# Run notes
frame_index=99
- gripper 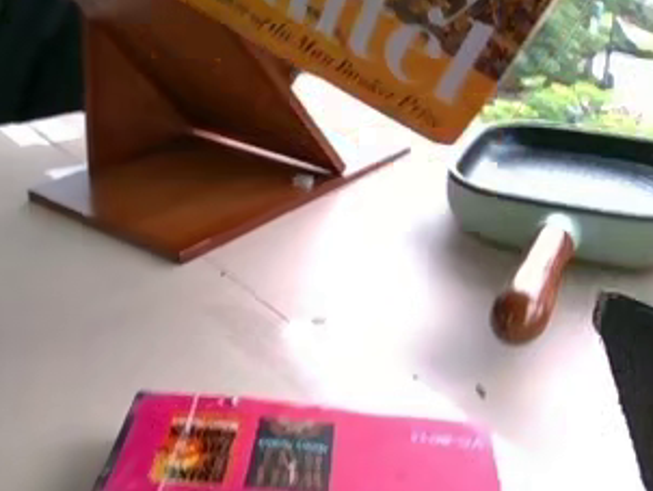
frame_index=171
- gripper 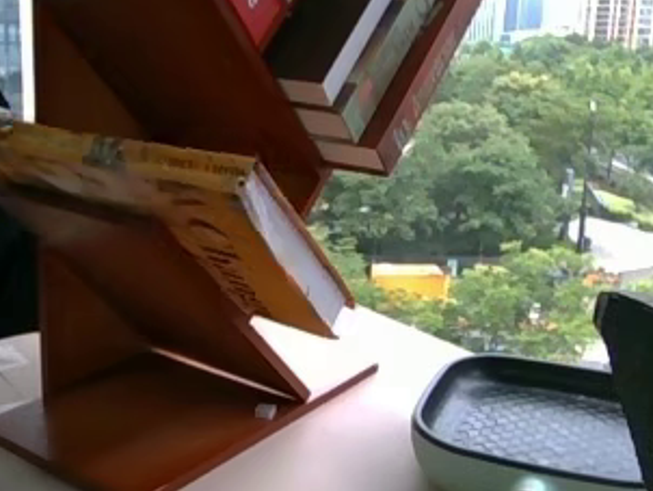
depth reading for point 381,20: 51.9 cm
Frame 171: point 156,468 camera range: 52.8 cm
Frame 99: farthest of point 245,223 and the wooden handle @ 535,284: Point 245,223
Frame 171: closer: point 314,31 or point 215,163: Point 215,163
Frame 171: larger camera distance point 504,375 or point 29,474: Point 504,375
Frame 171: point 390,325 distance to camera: 79.7 cm
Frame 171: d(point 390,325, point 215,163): 42.2 cm
